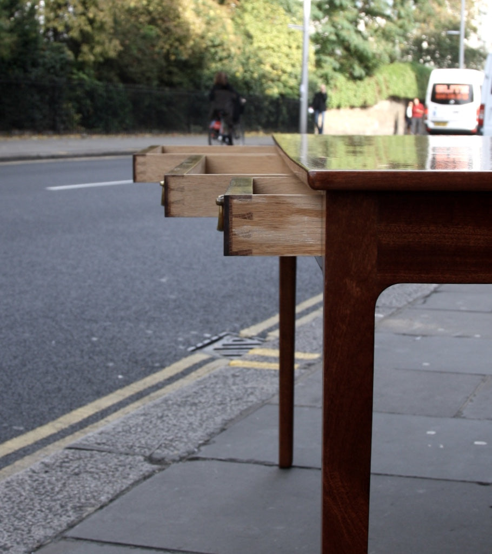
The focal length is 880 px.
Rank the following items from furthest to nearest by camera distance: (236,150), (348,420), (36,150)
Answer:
1. (36,150)
2. (236,150)
3. (348,420)

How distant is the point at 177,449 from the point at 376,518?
881 millimetres

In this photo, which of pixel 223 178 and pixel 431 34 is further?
pixel 431 34

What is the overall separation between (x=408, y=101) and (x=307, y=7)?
24.9 m

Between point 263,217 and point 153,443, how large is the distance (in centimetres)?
202

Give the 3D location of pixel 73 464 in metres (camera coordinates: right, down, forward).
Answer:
(-0.60, 0.65, 3.08)

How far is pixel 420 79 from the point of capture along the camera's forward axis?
5216 centimetres

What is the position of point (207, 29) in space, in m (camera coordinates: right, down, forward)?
(-1.53, -9.96, 35.50)

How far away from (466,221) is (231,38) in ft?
120

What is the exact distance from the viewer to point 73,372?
14.5ft

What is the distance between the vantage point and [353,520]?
55.7 inches

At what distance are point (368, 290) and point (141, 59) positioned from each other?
32739 mm

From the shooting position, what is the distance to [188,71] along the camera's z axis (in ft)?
118

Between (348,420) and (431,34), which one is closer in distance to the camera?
(348,420)

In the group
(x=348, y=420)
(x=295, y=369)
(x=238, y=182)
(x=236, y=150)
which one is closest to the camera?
(x=348, y=420)

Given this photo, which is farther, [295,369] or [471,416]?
[295,369]

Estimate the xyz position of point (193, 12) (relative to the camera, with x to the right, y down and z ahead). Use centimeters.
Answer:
(-207, -1039, 3469)

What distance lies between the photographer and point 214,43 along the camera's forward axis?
1433 inches

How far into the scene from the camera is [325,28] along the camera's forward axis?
45312mm

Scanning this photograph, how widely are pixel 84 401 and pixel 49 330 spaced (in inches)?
48.6

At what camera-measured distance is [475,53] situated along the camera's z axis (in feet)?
228

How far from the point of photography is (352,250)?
134cm

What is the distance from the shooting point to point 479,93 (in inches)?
1284
